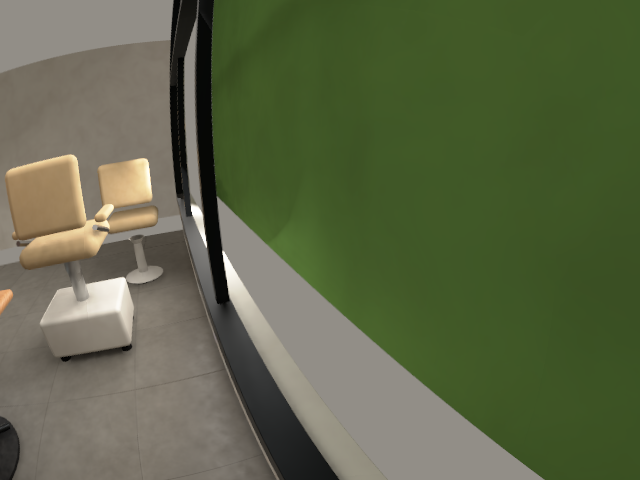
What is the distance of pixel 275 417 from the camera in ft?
1.667

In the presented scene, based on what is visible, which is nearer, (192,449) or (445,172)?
(445,172)

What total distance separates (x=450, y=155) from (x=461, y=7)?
0.922 feet

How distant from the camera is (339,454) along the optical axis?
17.22 inches

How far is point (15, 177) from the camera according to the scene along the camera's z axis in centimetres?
95.7

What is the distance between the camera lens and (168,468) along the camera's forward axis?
89.5cm

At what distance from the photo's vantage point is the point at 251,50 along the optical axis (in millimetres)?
1338

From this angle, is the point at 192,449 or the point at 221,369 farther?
the point at 221,369

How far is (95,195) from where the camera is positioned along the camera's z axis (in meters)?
3.911

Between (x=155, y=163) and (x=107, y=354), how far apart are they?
3652 millimetres

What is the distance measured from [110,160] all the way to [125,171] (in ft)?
8.712

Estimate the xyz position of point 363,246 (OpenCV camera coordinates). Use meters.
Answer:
(0.115, 0.017, 0.791)

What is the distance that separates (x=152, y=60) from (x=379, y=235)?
16.414 ft

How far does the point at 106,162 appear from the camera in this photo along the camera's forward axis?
3862 mm

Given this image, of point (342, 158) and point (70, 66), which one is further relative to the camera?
point (70, 66)

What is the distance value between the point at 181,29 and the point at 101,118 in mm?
3866

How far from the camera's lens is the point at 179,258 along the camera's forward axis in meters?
3.004

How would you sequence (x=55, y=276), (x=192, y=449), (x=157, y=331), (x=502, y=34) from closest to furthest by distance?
(x=502, y=34) < (x=192, y=449) < (x=157, y=331) < (x=55, y=276)

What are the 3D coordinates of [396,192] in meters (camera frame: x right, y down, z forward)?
(0.168, -0.104, 0.642)

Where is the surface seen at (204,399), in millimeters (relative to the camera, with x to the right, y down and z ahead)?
(-587, 811, 1306)

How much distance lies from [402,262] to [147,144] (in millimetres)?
4824

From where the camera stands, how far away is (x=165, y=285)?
243.1 cm

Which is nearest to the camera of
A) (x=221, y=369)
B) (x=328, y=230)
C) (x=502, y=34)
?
(x=502, y=34)
